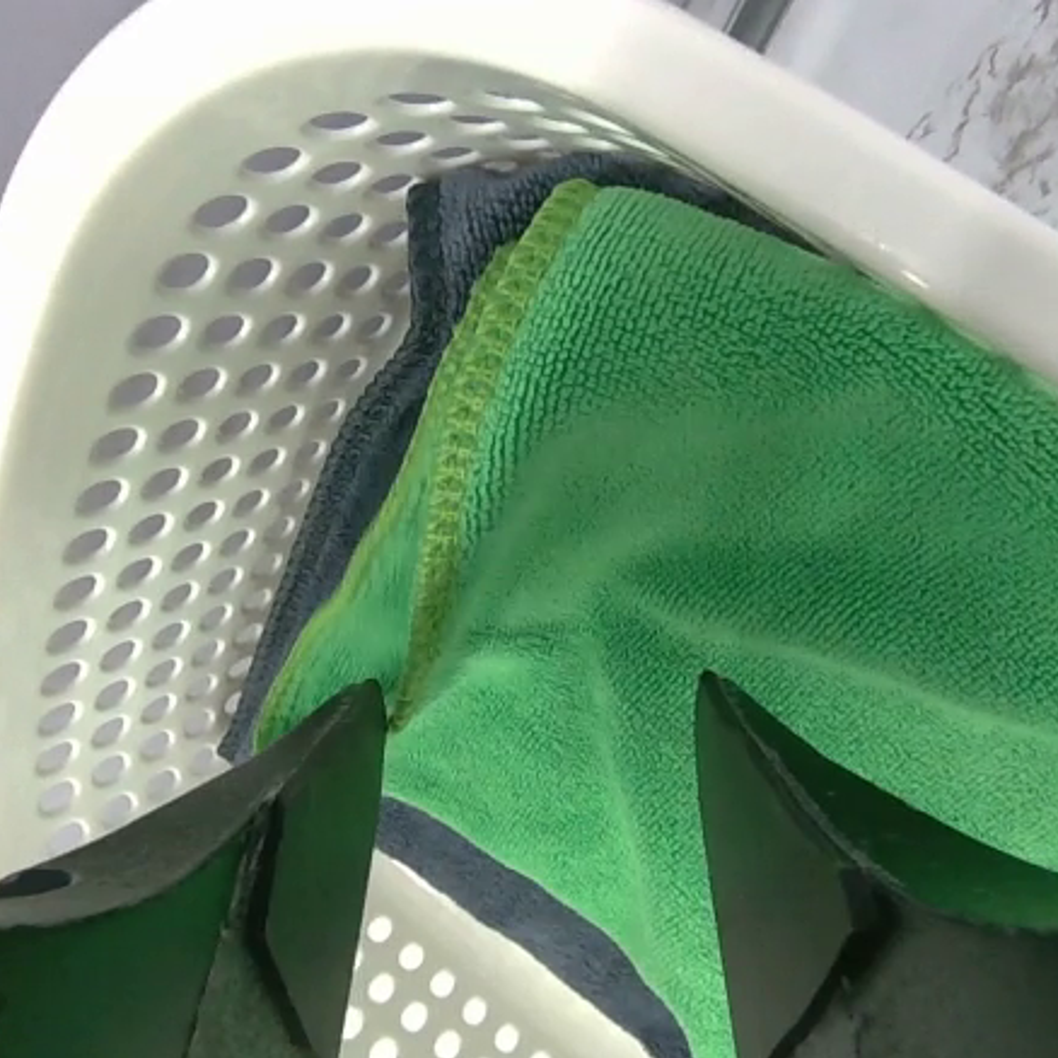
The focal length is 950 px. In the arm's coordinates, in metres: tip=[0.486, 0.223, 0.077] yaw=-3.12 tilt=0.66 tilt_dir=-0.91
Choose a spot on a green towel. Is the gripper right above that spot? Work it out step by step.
Green towel: at (704, 448)
Going straight down, the gripper lands at: (584, 653)
Gap right in the picture: about 0.022 m
Gap up in the picture: about 0.041 m
Picture right, in the arm's axes = (cos(yaw), sin(yaw)) = (cos(-3.12), sin(-3.12)) = (-1.000, -0.022)
Picture up, in the arm's axes = (-sin(yaw), cos(yaw)) = (0.022, -1.000)
Move = gap right * picture right + gap up * picture up = 0.022 * (-1.000, -0.022) + 0.041 * (0.022, -1.000) = (-0.021, -0.041) m
New position = tip + move = (0.486, 0.223) + (-0.021, -0.041) = (0.465, 0.182) m
Length of the move = sqrt((-0.021)^2 + (-0.041)^2) = 0.046 m
Lined up (within 0.02 m)? 0.046 >= 0.02, so no
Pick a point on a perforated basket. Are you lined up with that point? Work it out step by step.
Perforated basket: at (187, 307)
Going straight down, the gripper lands at: (584, 653)
Gap right in the picture: about -0.052 m
Gap up in the picture: about 0.059 m
Picture right, in the arm's axes = (cos(yaw), sin(yaw)) = (cos(-3.12), sin(-3.12)) = (-1.000, -0.022)
Picture up, in the arm's axes = (-sin(yaw), cos(yaw)) = (0.022, -1.000)
Move = gap right * picture right + gap up * picture up = -0.052 * (-1.000, -0.022) + 0.059 * (0.022, -1.000) = (0.053, -0.058) m
New position = tip + move = (0.486, 0.223) + (0.053, -0.058) = (0.539, 0.165) m
Length of the move = sqrt(0.053^2 + (-0.058)^2) = 0.079 m
Lined up (within 0.02 m)? 0.079 >= 0.02, so no
